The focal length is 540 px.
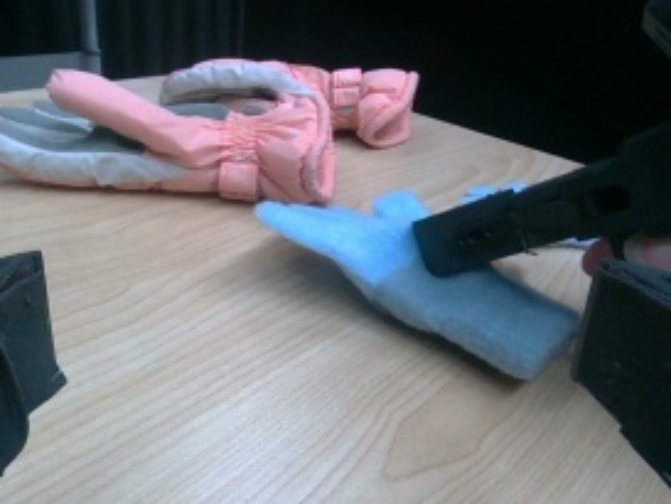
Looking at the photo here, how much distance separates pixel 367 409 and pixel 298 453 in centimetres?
3.2

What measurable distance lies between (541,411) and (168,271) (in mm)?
160

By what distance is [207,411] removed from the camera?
6.65 inches

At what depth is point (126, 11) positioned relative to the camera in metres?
1.608

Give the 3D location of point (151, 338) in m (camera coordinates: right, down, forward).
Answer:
(-0.070, 0.033, 0.195)

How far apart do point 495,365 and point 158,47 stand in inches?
70.44

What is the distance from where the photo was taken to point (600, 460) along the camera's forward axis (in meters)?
0.180

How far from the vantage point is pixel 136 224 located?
0.883 feet

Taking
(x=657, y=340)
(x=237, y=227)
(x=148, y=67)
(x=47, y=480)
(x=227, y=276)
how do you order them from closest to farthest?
(x=657, y=340) → (x=47, y=480) → (x=227, y=276) → (x=237, y=227) → (x=148, y=67)

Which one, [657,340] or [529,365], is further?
[529,365]

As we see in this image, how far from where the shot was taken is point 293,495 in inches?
5.84

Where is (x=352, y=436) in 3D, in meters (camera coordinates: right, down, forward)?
(0.005, 0.059, 0.171)

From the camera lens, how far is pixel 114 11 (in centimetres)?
159.2

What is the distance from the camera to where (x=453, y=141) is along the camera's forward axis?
18.70 inches

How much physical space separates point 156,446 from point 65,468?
26 millimetres

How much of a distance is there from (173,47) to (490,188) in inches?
63.90

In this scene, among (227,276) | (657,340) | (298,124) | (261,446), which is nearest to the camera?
(657,340)

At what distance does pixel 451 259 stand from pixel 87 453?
144 mm

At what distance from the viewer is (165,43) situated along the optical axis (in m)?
1.709

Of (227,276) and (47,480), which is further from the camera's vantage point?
(227,276)

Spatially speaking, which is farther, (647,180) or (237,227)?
(237,227)

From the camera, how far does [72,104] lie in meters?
0.276

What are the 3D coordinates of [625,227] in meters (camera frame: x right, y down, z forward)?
(0.084, -0.007, 0.169)
